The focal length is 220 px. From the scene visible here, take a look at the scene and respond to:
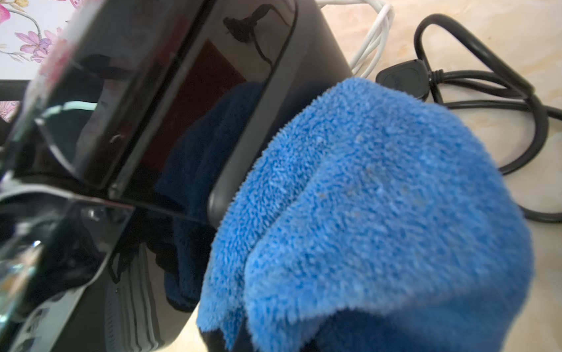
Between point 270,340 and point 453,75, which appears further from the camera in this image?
point 453,75

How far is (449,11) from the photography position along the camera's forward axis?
0.244m

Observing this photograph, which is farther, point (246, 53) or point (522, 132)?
point (522, 132)

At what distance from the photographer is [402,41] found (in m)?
0.265

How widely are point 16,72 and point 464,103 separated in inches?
29.31

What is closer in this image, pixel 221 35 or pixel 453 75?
pixel 221 35

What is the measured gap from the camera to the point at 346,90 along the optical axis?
0.069 metres

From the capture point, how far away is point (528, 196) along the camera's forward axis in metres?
0.171

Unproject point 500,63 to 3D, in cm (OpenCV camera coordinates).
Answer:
(16.3, -7.8, 16.7)

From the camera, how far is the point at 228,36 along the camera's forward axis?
0.064 meters

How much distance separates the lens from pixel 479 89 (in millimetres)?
200

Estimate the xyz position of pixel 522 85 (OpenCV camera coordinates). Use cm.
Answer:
(18.4, -6.5, 17.3)

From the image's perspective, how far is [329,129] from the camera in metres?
0.067

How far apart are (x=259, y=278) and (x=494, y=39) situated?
0.972 feet

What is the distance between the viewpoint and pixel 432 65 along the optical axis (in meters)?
0.236

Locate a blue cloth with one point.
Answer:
[375, 196]

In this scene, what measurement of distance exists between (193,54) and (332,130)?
0.046 meters
